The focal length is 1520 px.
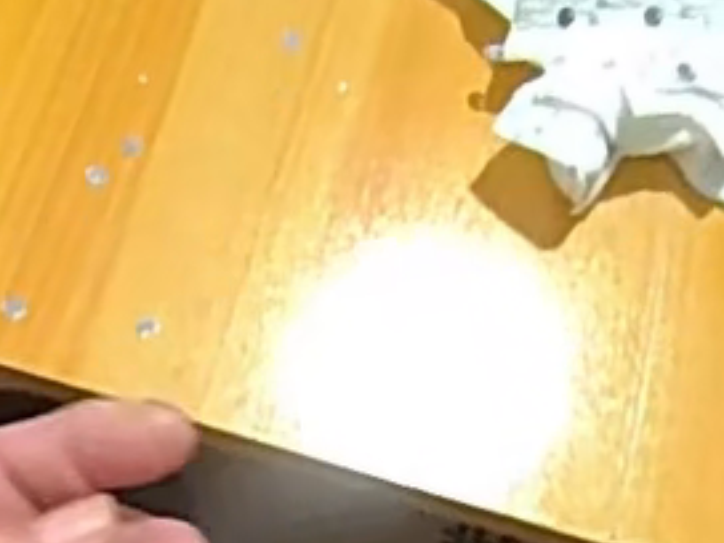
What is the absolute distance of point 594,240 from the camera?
1.349ft

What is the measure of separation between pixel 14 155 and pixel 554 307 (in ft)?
0.487

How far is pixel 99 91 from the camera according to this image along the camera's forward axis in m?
0.412

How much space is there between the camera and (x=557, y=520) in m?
0.379

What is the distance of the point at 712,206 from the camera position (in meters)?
0.416

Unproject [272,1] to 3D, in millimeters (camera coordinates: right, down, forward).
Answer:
(-25, -77, 429)

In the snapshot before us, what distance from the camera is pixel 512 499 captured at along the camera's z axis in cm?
38.1

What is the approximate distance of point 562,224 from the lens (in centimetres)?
40.8

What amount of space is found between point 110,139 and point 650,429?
0.521ft

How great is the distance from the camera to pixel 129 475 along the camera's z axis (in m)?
0.325

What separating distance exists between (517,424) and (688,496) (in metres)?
0.044

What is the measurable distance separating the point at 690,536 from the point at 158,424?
0.135 metres

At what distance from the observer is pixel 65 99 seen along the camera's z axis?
0.410m

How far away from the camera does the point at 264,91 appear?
1.367 ft

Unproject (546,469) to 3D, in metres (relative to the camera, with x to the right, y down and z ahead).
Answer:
(0.045, 0.048, 0.384)

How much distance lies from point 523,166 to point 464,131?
1.9cm

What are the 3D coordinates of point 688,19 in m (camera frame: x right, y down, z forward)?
(0.089, -0.069, 0.419)

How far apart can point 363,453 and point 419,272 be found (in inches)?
2.01
